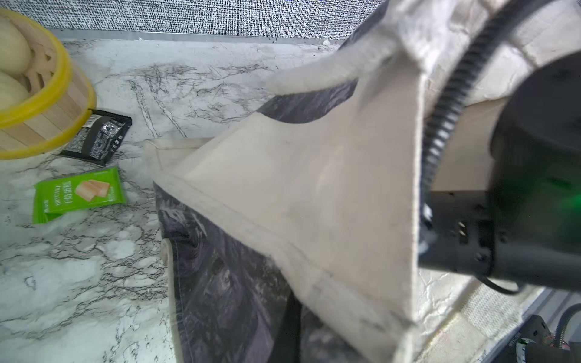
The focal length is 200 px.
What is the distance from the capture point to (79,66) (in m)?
0.307

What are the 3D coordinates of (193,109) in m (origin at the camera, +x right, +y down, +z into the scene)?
(-0.172, -0.117, 0.341)

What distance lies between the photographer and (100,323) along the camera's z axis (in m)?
0.223

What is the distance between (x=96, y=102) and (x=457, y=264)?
45.6 cm

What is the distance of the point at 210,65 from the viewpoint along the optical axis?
38.1 centimetres

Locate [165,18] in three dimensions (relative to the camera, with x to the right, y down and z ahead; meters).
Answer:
(-0.244, -0.289, 0.378)

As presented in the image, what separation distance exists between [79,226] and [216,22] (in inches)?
16.12

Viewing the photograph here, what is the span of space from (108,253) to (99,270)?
1.8 cm

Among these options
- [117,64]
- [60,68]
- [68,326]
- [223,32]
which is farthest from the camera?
[223,32]

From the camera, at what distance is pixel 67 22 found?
0.329m

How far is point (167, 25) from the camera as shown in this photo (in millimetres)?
387

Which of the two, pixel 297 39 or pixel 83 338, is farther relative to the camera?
pixel 297 39

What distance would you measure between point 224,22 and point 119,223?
405 millimetres

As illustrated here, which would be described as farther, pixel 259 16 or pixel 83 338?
pixel 259 16

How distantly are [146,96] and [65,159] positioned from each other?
0.132 meters

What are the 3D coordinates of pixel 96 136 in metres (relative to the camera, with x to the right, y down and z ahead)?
(-0.258, -0.058, 0.261)

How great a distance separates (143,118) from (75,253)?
0.186 metres

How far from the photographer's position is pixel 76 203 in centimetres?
23.9

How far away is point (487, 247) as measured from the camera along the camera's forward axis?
0.118m

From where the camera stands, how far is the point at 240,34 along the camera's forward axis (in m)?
0.452

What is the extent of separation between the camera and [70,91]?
9.97 inches

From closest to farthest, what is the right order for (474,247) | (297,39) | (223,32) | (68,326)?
(474,247) < (68,326) < (223,32) < (297,39)

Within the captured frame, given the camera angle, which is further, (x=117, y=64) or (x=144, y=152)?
(x=117, y=64)
